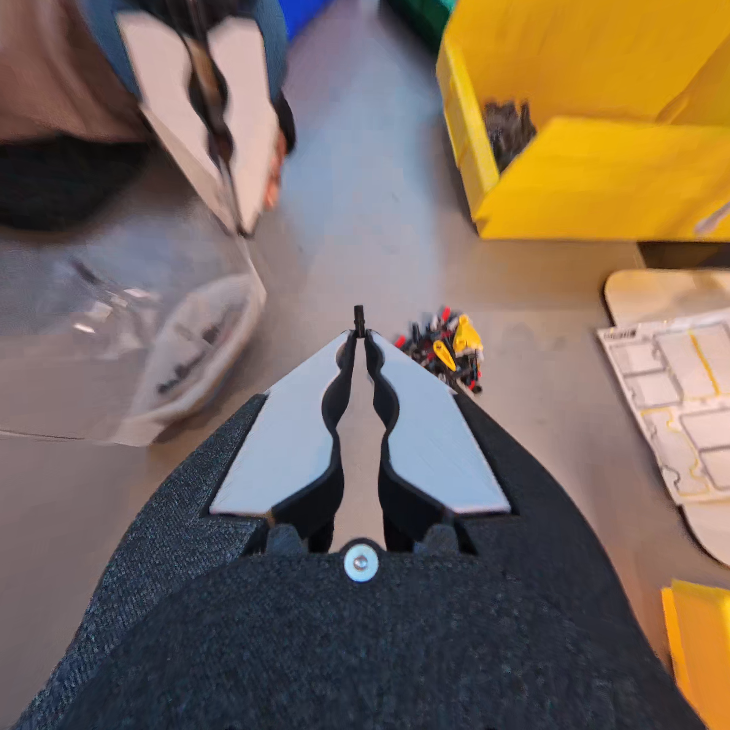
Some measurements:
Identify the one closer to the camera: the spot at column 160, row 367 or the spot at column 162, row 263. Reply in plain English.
Closer: the spot at column 160, row 367
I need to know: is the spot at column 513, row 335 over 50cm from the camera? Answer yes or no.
no
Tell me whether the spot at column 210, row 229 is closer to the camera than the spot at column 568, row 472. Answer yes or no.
no
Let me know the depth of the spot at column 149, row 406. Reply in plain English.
I'd say 18.2cm.
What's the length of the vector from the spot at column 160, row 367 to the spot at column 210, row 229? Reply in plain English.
About 13.5cm.
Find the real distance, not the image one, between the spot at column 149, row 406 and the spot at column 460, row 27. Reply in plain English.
Around 41.6cm.
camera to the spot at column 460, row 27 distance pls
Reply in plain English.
Its depth is about 28.5cm.
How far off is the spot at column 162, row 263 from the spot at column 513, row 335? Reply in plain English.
It comes to 28.5cm.
